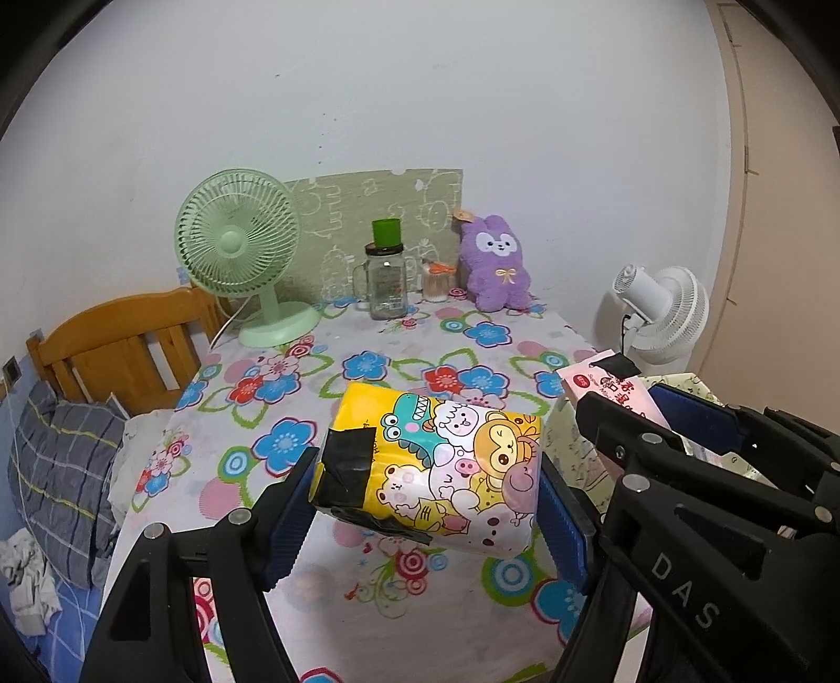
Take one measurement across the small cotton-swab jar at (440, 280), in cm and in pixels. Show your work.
Actual size ≈ 7.0 cm
Endpoints: (422, 280), (455, 281)
Size in the image = √((455 − 422)² + (281 − 280)²) = 33 px
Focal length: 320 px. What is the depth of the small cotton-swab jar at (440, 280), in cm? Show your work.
Distance from the camera = focal length × actual size / size in the image = 320 × 7.0 / 33 = 67.9 cm
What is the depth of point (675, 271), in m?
0.651
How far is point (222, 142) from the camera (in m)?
0.454
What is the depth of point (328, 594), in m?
0.207
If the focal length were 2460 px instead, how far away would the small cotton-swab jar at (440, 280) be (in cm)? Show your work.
Distance from the camera = focal length × actual size / size in the image = 2460 × 7.0 / 33 = 521.8 cm
